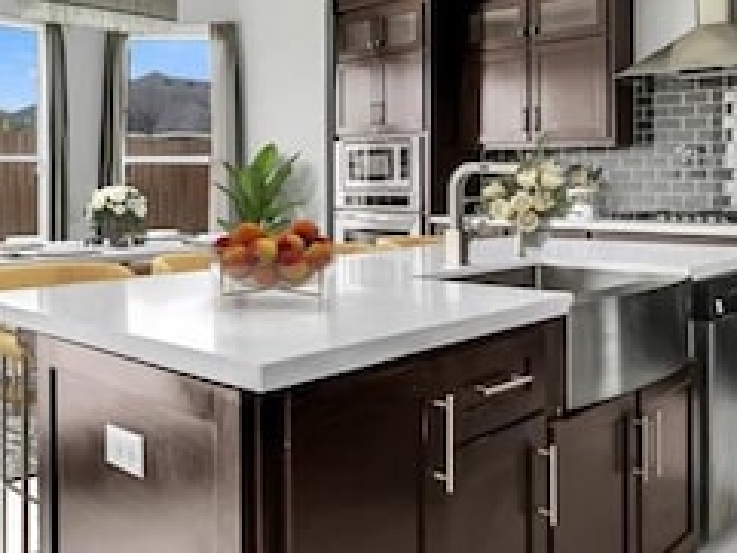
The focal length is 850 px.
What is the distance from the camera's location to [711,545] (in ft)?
9.58

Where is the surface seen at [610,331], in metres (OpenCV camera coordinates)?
(0.58, 0.12, 2.19)

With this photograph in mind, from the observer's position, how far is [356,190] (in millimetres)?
6265

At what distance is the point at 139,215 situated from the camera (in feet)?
16.8

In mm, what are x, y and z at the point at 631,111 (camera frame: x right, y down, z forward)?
(1608, -1056, 5386)

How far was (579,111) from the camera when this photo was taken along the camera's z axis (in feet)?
17.6

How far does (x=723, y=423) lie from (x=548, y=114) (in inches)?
118

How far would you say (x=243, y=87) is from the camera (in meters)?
6.92

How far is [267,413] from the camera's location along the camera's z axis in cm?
133

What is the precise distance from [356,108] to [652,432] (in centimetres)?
423

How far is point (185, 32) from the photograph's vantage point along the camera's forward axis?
6.85 m

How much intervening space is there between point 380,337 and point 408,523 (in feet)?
1.19

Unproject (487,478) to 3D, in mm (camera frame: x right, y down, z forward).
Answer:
(225, 386, 1776)

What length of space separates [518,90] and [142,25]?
246 cm

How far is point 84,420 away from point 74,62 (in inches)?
211

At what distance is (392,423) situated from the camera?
5.02 ft

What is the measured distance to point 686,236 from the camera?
465 centimetres

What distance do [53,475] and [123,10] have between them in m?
3.34
